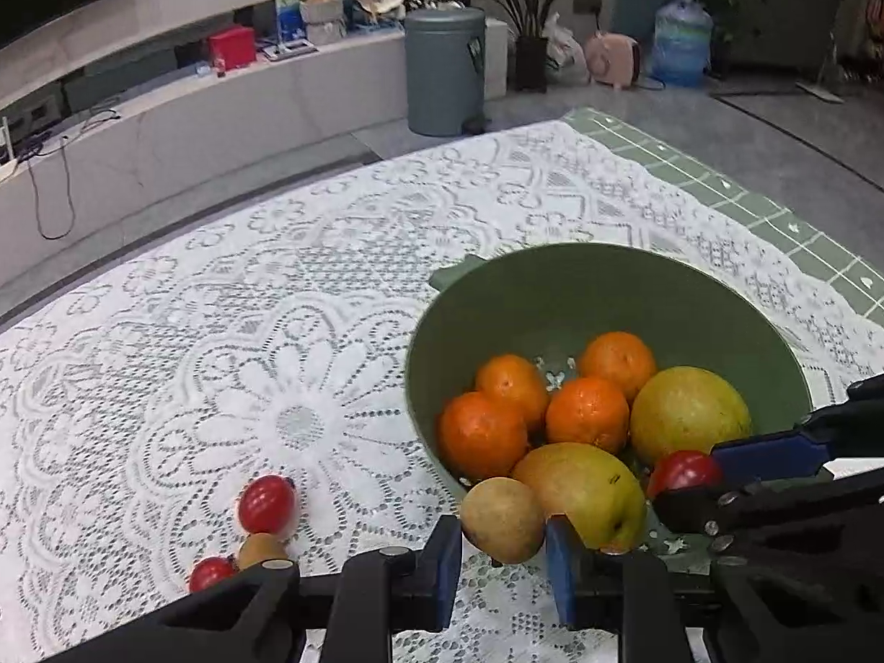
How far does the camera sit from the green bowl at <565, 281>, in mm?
315 millimeters.
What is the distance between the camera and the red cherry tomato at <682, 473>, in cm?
19.6 centimeters.
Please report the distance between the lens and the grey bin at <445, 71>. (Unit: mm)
1378 millimeters.
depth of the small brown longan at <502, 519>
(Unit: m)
0.153 meters.
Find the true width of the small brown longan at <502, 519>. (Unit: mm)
27 millimeters.
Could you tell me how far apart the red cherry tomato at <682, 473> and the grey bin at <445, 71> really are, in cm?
157.4 centimeters.
